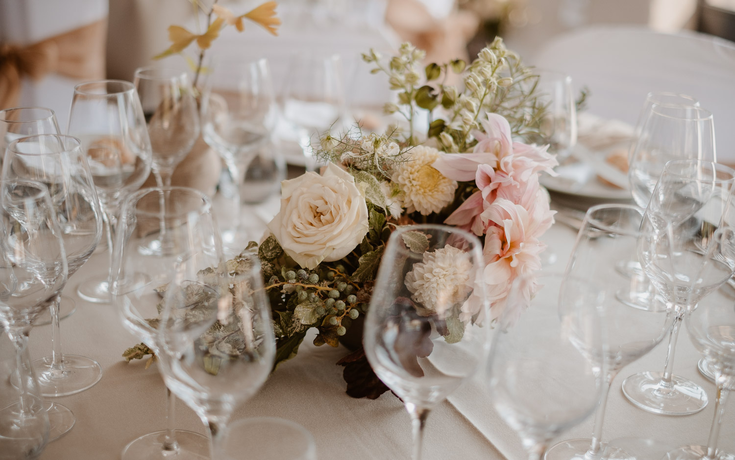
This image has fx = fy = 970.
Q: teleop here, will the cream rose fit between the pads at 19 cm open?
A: yes
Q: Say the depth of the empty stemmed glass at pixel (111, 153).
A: Approximately 92.0 cm.
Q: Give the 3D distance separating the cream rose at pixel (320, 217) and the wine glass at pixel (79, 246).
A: Around 19.9 cm, point to point.
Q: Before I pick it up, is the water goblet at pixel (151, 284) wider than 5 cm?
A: yes
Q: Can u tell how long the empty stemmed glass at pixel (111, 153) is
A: It measures roughly 20.9 cm.
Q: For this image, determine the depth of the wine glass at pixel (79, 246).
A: Depth: 78.6 cm.
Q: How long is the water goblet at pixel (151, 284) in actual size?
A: 19.5 cm end to end.
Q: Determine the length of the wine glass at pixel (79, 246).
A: Estimated 23.7 cm.
